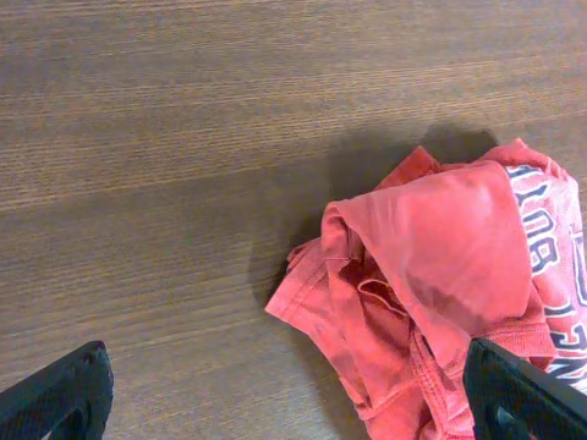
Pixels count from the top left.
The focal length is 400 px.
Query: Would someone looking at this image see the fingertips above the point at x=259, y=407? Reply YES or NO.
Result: YES
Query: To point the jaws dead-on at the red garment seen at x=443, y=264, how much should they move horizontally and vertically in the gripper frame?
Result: right by 88 millimetres, down by 50 millimetres
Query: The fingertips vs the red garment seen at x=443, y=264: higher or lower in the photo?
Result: lower
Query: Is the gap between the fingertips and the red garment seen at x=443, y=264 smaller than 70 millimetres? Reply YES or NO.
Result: NO
